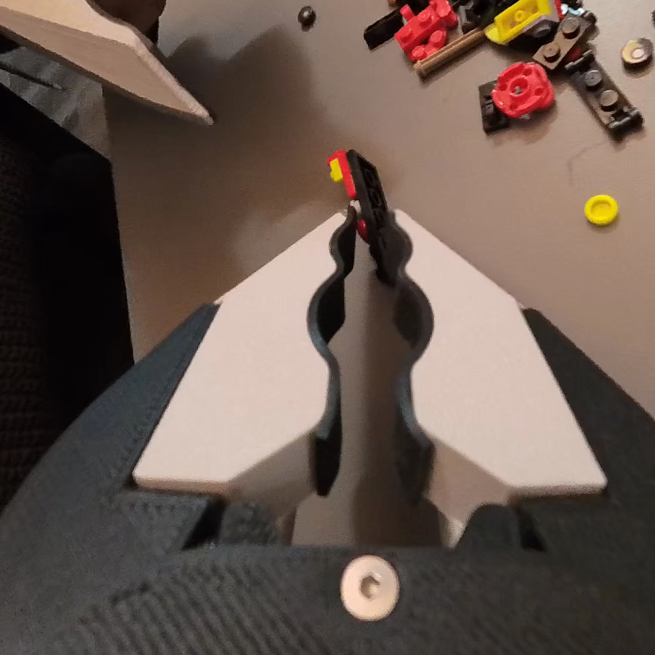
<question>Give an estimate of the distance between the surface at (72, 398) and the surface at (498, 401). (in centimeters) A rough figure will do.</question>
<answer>Roughly 20 cm.</answer>
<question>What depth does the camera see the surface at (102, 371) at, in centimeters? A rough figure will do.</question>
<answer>Roughly 23 cm.</answer>
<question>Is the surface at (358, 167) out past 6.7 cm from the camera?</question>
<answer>Yes.</answer>
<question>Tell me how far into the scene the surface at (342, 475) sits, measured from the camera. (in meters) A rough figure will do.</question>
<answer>Roughly 0.16 m.</answer>
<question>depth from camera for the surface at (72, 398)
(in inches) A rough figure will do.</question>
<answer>Roughly 9 in.</answer>
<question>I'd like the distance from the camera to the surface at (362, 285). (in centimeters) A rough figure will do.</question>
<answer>Roughly 17 cm.</answer>
